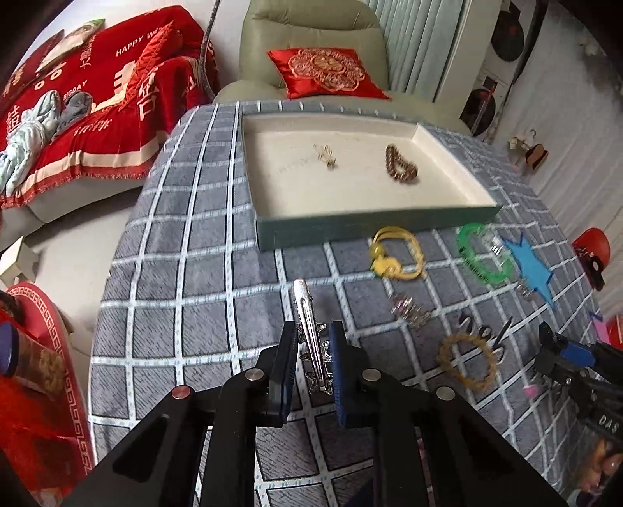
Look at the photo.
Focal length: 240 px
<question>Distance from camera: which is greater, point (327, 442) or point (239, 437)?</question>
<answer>point (327, 442)</answer>
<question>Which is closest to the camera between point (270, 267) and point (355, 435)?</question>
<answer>point (355, 435)</answer>
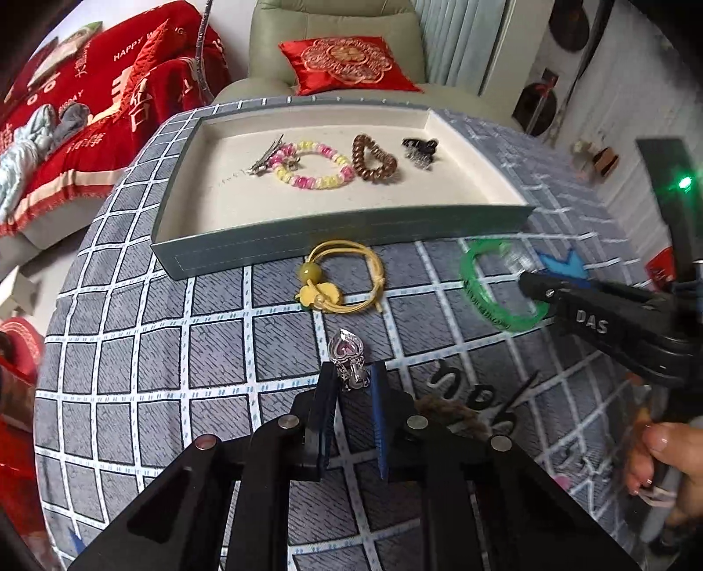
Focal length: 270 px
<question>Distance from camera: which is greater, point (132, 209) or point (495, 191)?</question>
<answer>point (495, 191)</answer>
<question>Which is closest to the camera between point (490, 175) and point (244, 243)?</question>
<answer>point (244, 243)</answer>
